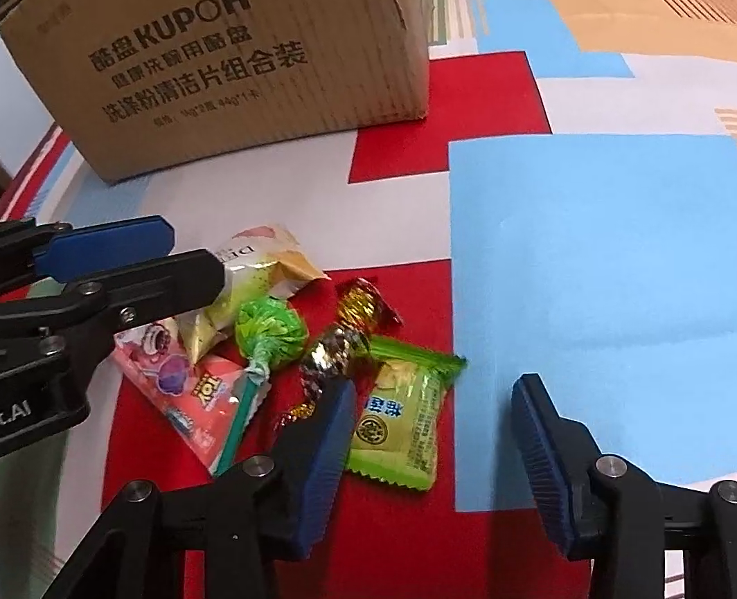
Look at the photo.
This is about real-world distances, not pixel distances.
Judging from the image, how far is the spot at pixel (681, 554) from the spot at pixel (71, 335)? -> 17.2 centimeters
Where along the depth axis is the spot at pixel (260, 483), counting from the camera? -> 7.6 centimeters
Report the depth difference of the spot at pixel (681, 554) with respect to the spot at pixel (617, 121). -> -8.3 centimeters
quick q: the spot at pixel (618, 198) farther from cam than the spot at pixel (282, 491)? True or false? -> true
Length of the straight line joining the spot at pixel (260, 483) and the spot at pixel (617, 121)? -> 20.6 centimeters
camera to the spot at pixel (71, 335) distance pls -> 8.4 centimeters
